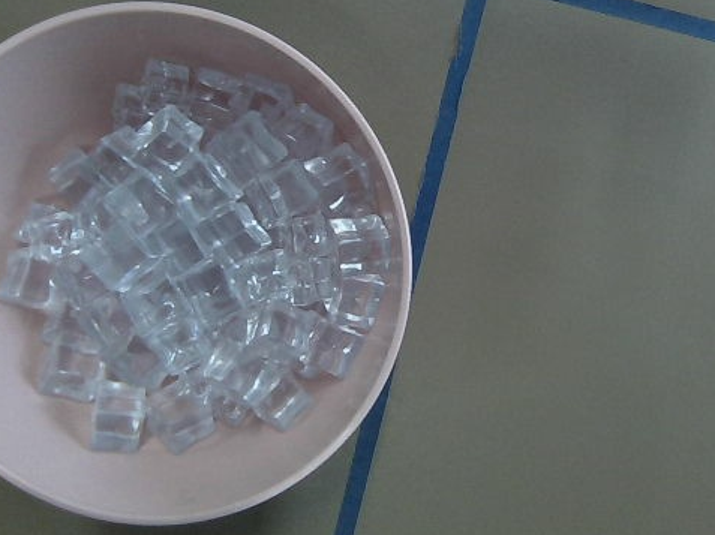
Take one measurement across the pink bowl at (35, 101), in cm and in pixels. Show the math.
Physical size: about 20.0 cm
Edge pixels: (185, 6), (185, 522)
Apparent size = 522 - 6 = 516 px
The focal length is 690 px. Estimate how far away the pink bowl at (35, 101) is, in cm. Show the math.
Distance = focal length * physical size / apparent size = 690 * 20.0 / 516 = 26.7 cm
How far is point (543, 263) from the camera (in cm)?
36.7
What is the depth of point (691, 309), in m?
0.370
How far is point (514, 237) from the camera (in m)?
0.365
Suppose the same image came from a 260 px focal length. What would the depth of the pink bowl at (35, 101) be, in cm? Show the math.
Distance = focal length * physical size / apparent size = 260 * 20.0 / 516 = 10.1 cm
